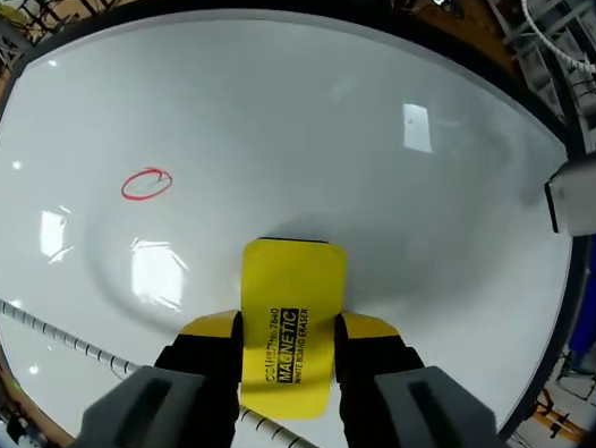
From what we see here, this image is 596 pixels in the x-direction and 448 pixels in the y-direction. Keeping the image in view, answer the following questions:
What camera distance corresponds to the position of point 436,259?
0.474 ft

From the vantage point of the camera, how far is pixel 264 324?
0.10 m

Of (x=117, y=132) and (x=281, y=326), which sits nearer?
(x=281, y=326)

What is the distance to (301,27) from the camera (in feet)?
0.45

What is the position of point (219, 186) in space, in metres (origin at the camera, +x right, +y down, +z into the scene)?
(-0.047, -0.022, 0.136)

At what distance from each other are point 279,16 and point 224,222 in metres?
0.17

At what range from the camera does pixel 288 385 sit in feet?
0.32

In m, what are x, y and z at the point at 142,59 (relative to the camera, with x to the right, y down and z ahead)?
(-0.128, -0.134, 0.130)

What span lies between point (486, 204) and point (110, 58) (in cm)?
35.3

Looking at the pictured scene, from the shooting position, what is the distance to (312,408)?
95 millimetres

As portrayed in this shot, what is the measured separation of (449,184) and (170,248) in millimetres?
193

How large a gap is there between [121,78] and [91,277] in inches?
6.40

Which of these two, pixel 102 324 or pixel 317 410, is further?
pixel 102 324

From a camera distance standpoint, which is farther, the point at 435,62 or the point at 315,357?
the point at 435,62

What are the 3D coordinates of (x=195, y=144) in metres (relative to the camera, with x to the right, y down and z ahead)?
(-0.064, -0.049, 0.135)

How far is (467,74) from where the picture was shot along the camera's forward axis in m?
0.15

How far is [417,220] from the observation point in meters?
0.14

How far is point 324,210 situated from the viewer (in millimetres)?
140

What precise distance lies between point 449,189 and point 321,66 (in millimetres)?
125

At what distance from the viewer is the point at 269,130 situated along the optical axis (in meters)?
0.14

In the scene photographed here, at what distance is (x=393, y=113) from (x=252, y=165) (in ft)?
0.33
